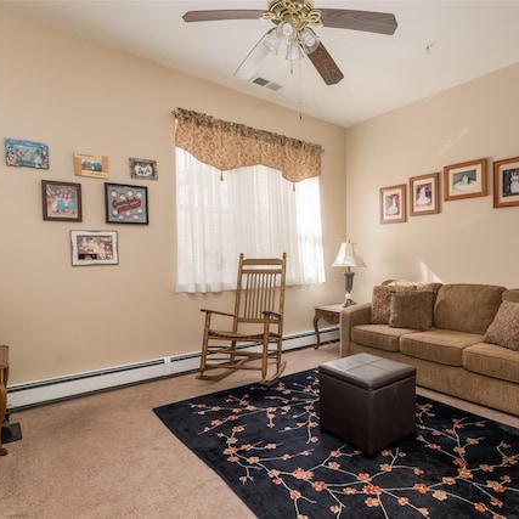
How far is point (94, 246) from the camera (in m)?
3.064
